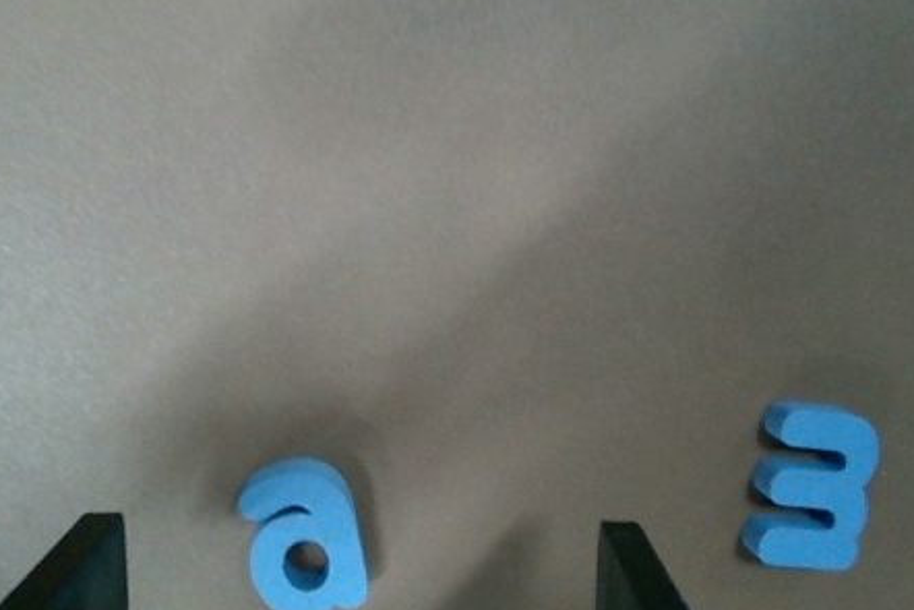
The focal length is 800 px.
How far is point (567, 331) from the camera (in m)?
0.17
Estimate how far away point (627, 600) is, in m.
0.13
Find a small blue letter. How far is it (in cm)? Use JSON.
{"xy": [298, 497], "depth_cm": 16.8}
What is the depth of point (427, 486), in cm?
17.7
